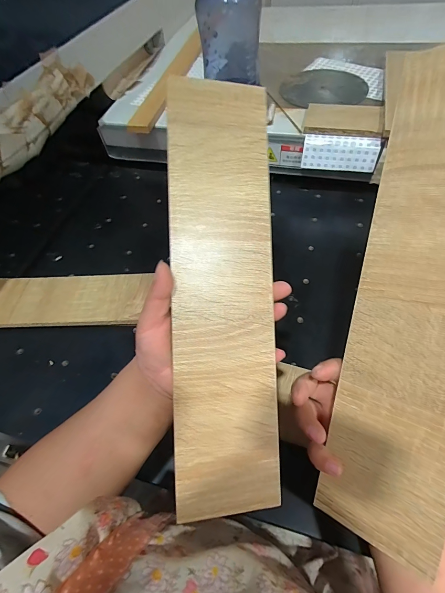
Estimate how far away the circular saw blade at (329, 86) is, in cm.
64.4
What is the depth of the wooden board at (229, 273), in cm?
26.1
